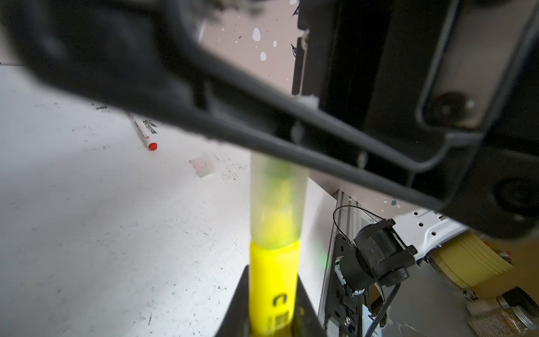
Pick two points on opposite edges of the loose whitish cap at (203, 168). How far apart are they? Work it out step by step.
True size ≈ 5.0 cm
Endpoints: (199, 156), (206, 176)
Size in the image = √((206 − 199)² + (176 − 156)²) = 21 px
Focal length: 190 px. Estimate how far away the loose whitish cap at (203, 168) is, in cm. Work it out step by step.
Distance = focal length × true size ÷ size in the image = 190 × 5.0 ÷ 21 = 45.2 cm
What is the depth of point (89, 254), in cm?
23.1
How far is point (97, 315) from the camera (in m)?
0.20
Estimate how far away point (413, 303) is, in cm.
45.1
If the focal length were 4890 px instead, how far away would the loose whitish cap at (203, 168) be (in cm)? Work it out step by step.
Distance = focal length × true size ÷ size in the image = 4890 × 5.0 ÷ 21 = 1164.3 cm
